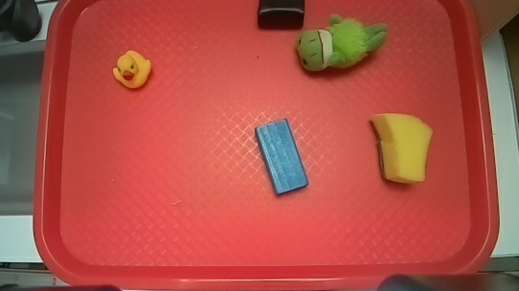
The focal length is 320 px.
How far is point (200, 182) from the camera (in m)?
0.29
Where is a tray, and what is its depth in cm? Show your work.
Position in the image: (172, 236)
Endpoints: (39, 129), (489, 125)
Span in pixels = sqrt((489 - 39)^2 + (129 - 125)^2) = 450 px
Physical span ≈ 40.9 cm
Depth = focal length * physical span / span in pixels = 320 * 40.9 / 450 = 29.1 cm
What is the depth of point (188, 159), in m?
0.29
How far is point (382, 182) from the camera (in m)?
0.28
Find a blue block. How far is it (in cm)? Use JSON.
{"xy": [282, 155], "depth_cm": 27.3}
